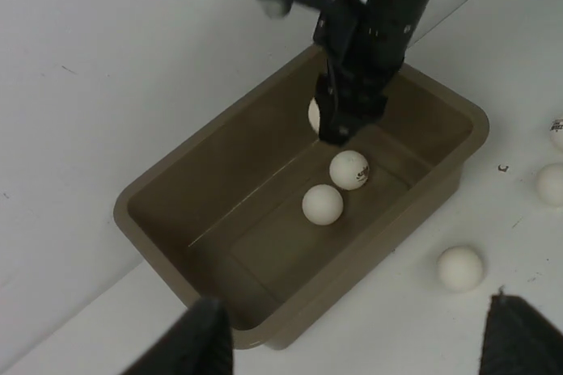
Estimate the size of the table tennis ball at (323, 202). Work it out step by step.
Actual size ≈ 3.9 cm
Edge pixels: (308, 219), (336, 190)
Apparent size = √((336 - 308)² + (219 - 190)²) = 40 px
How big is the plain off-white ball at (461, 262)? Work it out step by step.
Actual size ≈ 3.8 cm
Edge pixels: (461, 246), (461, 292)
Apparent size = 292 - 246 = 46 px
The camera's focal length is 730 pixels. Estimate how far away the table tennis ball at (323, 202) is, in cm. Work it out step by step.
Distance = focal length · actual size / apparent size = 730 · 3.9 / 40 = 71.2 cm
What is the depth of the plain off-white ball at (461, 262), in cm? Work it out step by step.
Distance = focal length · actual size / apparent size = 730 · 3.8 / 46 = 60.3 cm
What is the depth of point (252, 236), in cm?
73.1
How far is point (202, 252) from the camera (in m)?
0.732
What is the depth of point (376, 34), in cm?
51.5
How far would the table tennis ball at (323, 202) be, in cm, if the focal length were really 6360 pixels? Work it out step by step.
Distance = focal length · actual size / apparent size = 6360 · 3.9 / 40 = 620.1 cm
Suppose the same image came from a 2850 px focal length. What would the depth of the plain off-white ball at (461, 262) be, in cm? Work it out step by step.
Distance = focal length · actual size / apparent size = 2850 · 3.8 / 46 = 235.4 cm
